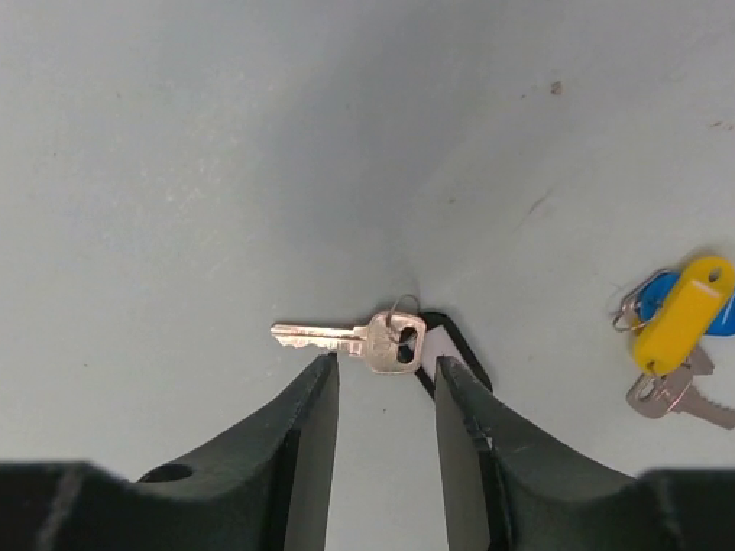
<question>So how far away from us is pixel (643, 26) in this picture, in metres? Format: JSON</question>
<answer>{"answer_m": 0.168}</answer>
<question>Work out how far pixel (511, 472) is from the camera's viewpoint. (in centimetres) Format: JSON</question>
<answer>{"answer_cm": 7.2}</answer>
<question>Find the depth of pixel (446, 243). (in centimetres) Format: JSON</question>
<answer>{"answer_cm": 18.7}</answer>
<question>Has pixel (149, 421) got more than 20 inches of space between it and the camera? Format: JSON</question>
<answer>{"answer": false}</answer>
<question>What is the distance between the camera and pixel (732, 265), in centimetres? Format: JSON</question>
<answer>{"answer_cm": 19.8}</answer>
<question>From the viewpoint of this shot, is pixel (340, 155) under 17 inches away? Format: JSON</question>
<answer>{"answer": true}</answer>
